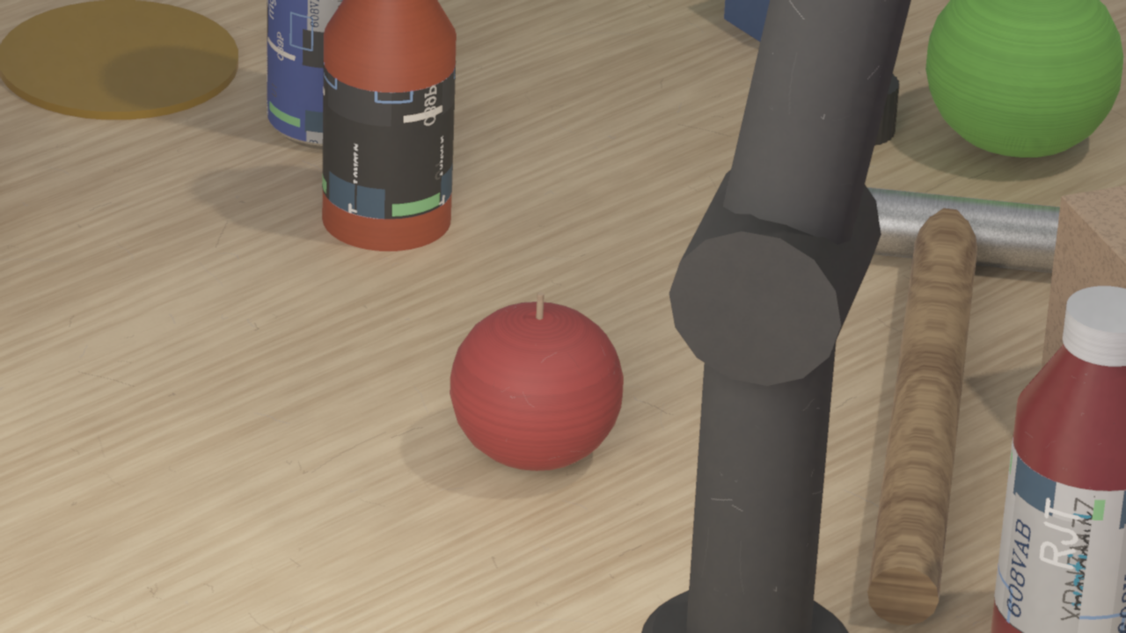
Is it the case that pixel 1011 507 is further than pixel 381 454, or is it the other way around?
pixel 381 454

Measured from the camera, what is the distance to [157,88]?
5.728 ft

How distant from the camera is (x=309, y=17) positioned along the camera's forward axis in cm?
167.9

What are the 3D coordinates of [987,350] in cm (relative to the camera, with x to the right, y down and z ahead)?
(16.5, 1.3, 159.8)

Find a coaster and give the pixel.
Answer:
[118, 60]

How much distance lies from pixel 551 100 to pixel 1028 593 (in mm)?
435

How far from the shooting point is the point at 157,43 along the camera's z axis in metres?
1.781

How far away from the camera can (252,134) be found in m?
1.723

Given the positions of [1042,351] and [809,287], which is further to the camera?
[1042,351]

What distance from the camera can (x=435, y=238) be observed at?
1653 mm

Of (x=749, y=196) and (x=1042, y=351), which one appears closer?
(x=749, y=196)

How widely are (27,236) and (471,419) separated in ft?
0.811

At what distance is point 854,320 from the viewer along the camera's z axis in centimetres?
161.4

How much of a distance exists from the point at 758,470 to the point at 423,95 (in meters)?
0.351

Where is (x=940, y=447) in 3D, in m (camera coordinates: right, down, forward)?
(0.138, 0.048, 1.495)

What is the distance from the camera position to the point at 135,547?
1.461 meters

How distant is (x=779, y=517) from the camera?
1.321 meters

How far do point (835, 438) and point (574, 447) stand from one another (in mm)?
110
